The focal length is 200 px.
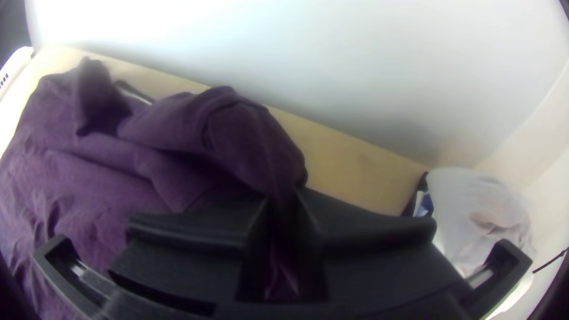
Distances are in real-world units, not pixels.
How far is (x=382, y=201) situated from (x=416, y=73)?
254mm

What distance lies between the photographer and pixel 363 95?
0.393 meters

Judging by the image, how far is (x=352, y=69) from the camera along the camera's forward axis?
356mm

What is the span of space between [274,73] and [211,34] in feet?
0.494

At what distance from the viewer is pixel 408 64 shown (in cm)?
31.9

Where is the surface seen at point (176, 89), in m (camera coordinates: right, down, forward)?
(-0.167, -0.071, 0.276)

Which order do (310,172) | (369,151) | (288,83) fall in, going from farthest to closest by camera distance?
(288,83)
(369,151)
(310,172)

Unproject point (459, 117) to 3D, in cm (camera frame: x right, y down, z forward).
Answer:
(44.5, -4.8, 37.5)

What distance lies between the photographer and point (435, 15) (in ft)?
0.751

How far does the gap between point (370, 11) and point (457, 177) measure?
0.915ft

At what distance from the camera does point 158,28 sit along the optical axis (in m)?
0.331

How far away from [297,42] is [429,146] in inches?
17.77

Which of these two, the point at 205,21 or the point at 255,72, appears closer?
the point at 205,21

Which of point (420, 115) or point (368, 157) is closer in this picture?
point (368, 157)

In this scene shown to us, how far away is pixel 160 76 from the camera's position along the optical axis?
28.1cm

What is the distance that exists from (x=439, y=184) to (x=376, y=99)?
0.781 ft

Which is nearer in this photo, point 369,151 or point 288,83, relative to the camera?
point 369,151

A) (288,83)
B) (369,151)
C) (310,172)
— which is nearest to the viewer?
(310,172)

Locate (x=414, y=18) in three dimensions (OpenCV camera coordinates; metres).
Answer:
(0.217, -0.198, 0.248)

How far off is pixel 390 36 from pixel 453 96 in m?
0.225

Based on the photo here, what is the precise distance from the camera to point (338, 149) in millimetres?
312

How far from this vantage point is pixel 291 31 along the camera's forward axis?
32.0cm

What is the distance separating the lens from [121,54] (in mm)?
381
